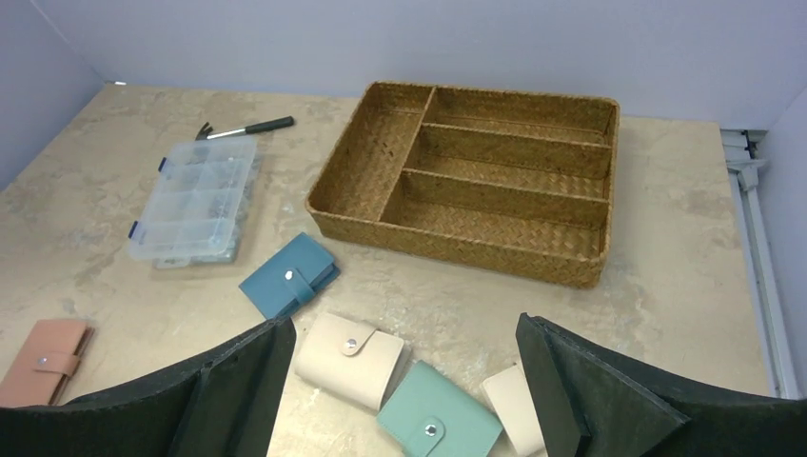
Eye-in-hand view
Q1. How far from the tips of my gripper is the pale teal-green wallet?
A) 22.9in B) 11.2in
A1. B

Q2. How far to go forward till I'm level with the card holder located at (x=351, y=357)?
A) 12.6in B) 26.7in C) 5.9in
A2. C

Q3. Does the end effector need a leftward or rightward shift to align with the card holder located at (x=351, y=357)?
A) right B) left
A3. B

